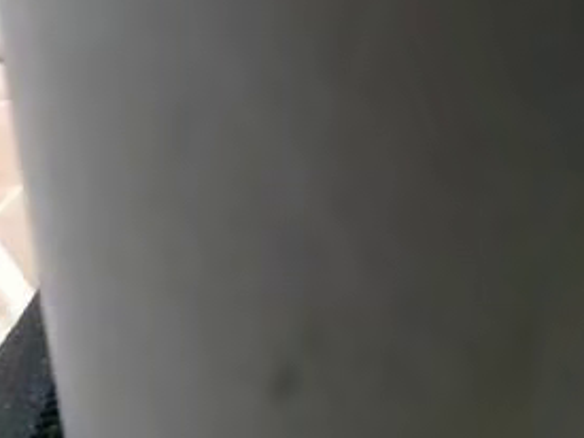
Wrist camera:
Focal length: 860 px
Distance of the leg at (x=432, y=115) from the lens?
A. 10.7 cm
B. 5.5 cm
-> B.
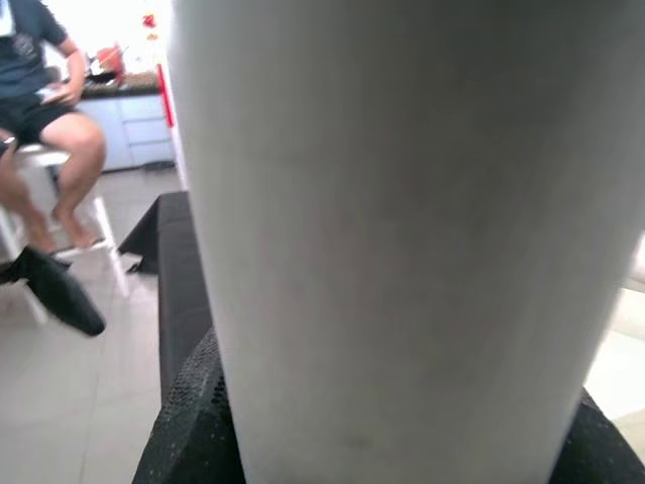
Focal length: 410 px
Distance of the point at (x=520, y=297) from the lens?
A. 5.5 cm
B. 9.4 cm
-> A.
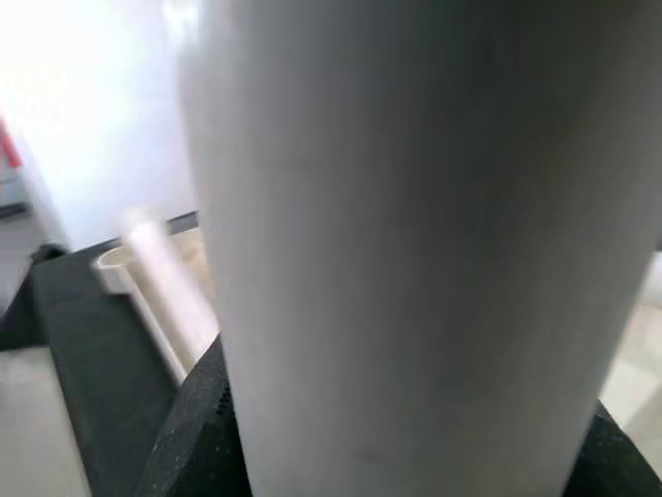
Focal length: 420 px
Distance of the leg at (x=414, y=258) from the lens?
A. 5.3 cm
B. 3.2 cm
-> A.
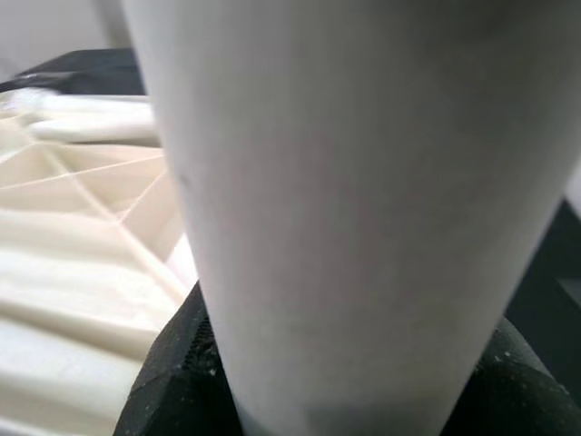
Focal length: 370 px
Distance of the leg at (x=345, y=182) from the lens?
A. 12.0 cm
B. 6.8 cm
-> B.
